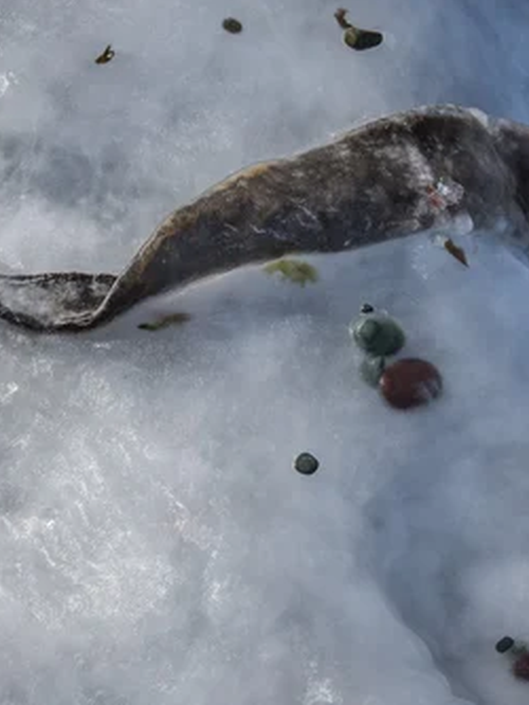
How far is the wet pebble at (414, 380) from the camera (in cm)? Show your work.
Opposite edges: (379, 384), (442, 384)
Actual span ≈ 18.8 cm
Span in the image = 442 - 379 = 63 px
Focal length ≈ 1190 px
Distance = focal length * actual span / span in the image = 1190 * 18.8 / 63 = 355.1 cm
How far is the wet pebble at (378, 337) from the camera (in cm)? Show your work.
Opposite edges: (352, 334), (405, 334)
Actual span ≈ 15.9 cm
Span in the image = 405 - 352 = 53 px
Distance = focal length * actual span / span in the image = 1190 * 15.9 / 53 = 357.0 cm
